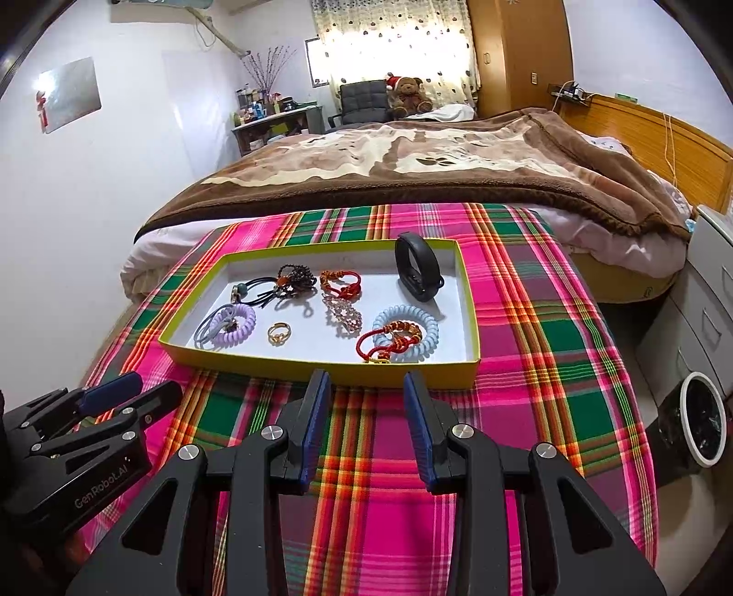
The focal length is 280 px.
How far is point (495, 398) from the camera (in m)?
0.176
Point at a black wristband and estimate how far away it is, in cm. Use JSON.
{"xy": [423, 284], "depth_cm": 22.9}
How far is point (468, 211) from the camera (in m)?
0.375
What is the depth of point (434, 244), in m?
0.275
